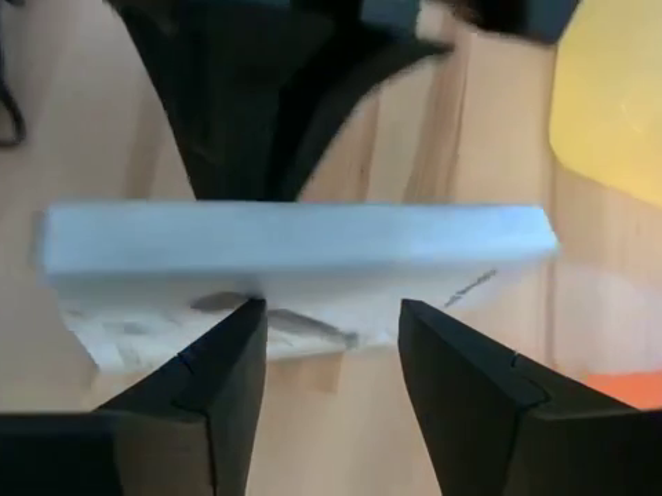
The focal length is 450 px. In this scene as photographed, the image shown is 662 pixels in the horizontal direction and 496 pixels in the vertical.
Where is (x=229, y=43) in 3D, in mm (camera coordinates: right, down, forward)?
(-19, -37, 80)

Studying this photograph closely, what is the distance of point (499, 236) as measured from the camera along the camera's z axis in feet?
0.350

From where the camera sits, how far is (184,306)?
0.323ft

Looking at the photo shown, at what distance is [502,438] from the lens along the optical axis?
6.6 centimetres

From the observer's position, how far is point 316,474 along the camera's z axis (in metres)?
0.164

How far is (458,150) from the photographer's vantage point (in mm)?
221

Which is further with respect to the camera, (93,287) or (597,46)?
(597,46)

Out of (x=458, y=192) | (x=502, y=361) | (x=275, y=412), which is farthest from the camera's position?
(x=458, y=192)

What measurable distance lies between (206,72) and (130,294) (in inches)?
1.84

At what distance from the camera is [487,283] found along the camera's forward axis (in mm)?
123

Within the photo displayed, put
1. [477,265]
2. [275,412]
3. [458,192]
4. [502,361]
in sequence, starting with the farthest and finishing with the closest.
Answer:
[458,192]
[275,412]
[477,265]
[502,361]

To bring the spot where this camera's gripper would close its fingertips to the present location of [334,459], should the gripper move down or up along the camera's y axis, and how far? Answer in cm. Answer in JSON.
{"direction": "down", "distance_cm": 6.0}

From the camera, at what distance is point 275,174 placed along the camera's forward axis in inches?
4.18

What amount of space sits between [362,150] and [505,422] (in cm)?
15.4

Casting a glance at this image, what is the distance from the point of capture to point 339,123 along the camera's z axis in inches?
4.23

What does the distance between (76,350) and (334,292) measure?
0.325 ft

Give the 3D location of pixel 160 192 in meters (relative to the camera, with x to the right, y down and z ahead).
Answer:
(-0.066, -0.021, 0.168)

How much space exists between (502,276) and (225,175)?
2.96 inches

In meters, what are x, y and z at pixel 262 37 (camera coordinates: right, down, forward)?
(-0.012, -0.038, 0.079)

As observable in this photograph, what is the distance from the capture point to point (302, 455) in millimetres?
164

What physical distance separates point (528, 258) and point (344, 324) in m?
0.055

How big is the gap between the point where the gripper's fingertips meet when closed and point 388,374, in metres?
0.083

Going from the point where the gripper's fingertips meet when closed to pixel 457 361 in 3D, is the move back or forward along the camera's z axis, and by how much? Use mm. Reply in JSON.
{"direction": "back", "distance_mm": 31}

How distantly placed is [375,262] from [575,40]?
23.4 centimetres

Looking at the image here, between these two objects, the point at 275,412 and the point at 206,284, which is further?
the point at 275,412

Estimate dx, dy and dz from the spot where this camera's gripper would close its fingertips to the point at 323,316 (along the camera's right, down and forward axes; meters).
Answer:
(-0.005, 0.000, 0.014)

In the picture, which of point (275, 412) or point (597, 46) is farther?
point (597, 46)
